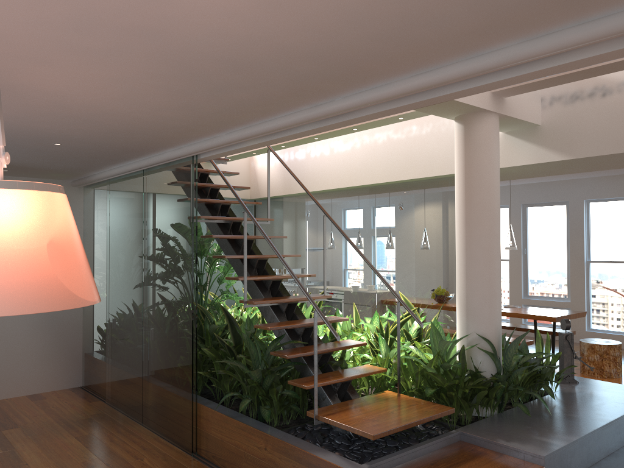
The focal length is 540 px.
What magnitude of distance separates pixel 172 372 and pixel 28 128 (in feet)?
6.97

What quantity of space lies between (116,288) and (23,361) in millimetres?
1514

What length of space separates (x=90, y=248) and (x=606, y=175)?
21.6 feet

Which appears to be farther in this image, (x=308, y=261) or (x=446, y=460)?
(x=308, y=261)

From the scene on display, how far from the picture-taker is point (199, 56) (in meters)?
2.16

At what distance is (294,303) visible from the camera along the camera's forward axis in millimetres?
4210

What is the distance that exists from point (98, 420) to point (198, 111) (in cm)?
334

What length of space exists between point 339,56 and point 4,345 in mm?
5200

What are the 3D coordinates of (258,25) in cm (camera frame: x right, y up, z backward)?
(-18, 72, -186)

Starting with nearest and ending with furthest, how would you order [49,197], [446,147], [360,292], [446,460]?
[49,197] < [446,460] < [446,147] < [360,292]

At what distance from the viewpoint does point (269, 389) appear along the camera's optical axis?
382 cm

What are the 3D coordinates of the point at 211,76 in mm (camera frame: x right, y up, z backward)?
(-448, 704, -2417)

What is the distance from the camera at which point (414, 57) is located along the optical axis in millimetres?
2186

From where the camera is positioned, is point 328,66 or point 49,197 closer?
point 49,197

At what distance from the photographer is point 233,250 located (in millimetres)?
4618

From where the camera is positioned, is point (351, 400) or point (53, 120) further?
point (351, 400)

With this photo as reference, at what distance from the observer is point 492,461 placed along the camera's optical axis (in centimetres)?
319

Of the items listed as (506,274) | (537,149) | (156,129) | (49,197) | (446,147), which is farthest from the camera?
(506,274)

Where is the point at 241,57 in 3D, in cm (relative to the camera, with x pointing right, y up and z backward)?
(-29, 71, -218)

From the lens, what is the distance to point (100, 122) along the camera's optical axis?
10.8ft

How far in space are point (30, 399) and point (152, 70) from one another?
4.69 meters

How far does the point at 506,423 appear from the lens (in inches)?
145

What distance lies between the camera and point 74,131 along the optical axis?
354 cm
